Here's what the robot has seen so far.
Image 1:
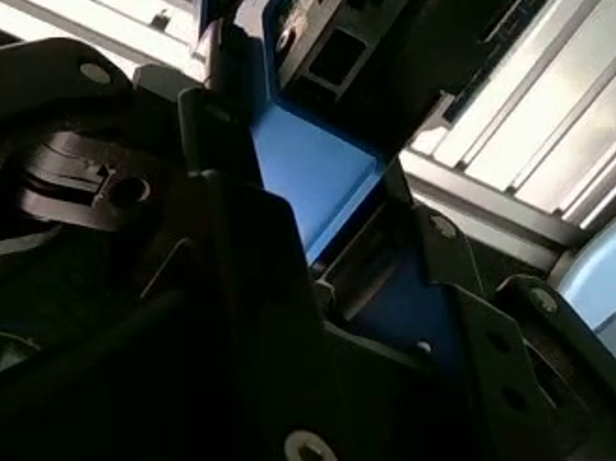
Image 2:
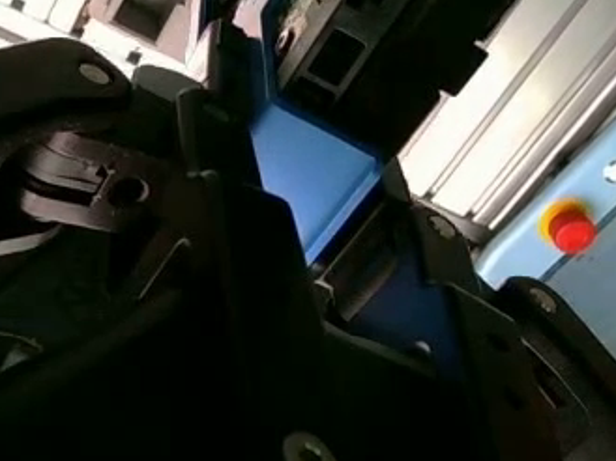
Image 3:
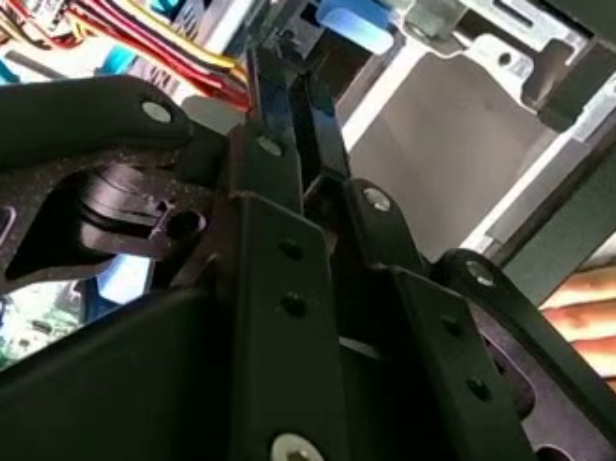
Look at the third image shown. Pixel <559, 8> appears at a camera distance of 0.152 m.
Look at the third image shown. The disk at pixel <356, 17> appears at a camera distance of 0.155 m.
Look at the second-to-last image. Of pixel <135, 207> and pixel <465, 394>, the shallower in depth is pixel <465, 394>.
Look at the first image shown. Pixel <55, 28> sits 0.361 m from the camera.
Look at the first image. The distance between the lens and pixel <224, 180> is 0.096 m.
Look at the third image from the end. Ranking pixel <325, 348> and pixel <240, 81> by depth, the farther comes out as pixel <240, 81>.
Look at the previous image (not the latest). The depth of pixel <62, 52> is 0.104 m.
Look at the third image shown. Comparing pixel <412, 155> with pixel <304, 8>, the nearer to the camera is pixel <304, 8>.
